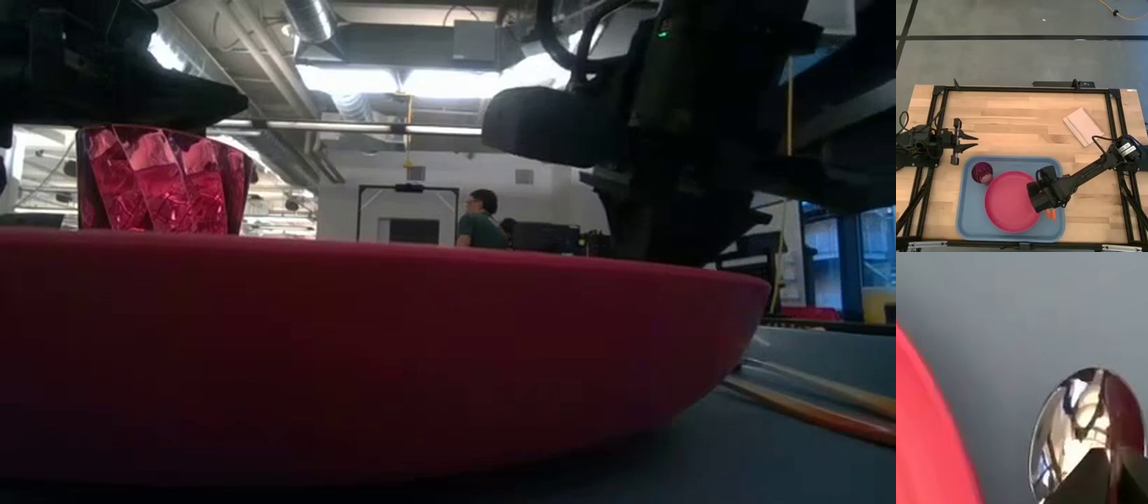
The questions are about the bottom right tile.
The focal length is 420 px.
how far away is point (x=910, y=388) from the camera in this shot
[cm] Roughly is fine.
12
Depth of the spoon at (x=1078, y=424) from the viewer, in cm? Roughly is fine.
10
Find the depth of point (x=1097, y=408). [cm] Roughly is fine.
10
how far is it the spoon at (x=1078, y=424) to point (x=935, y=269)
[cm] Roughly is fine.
8
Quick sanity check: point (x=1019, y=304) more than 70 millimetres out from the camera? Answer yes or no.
yes
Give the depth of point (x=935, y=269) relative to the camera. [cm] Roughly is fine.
14
